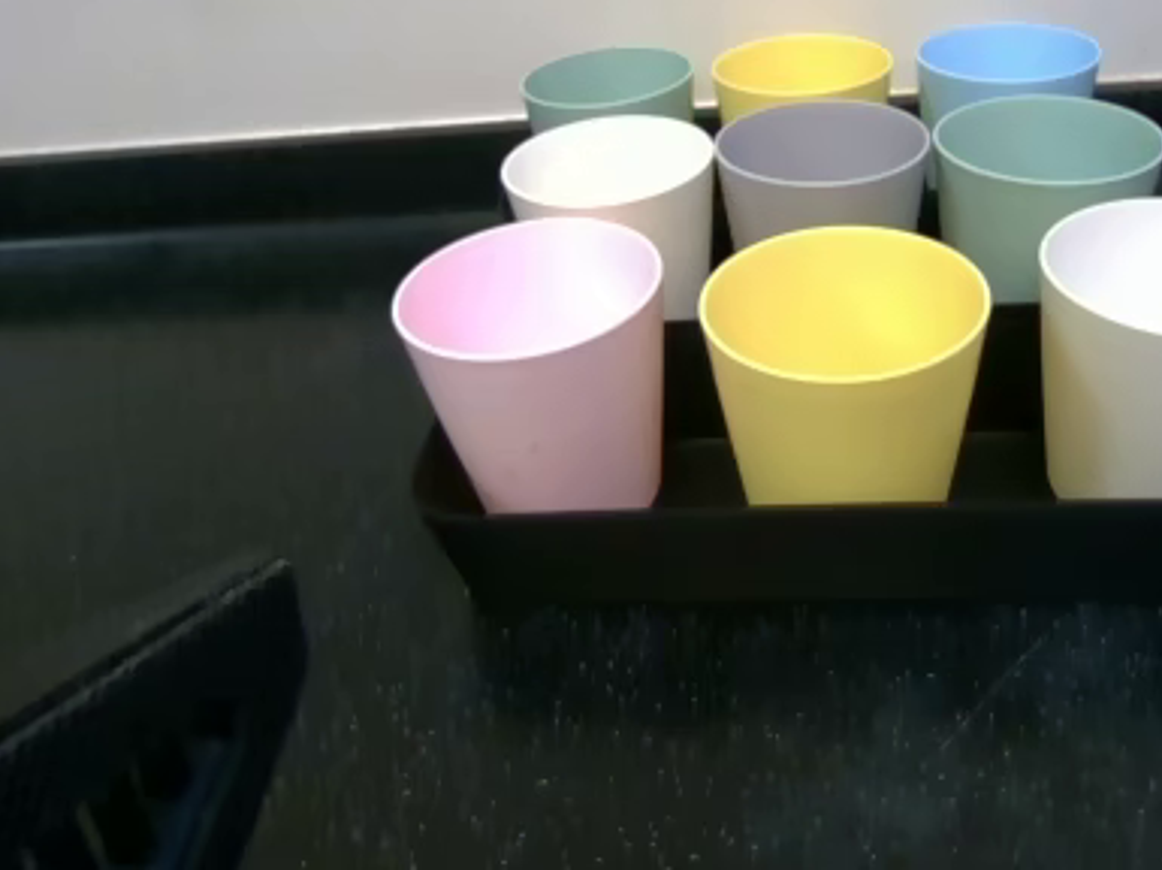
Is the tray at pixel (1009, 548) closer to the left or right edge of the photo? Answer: right
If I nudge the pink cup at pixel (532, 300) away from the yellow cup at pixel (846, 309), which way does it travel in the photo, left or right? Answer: left
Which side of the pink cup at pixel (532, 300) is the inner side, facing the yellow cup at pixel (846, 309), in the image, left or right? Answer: right
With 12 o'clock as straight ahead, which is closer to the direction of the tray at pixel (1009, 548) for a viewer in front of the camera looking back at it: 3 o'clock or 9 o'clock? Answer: 9 o'clock
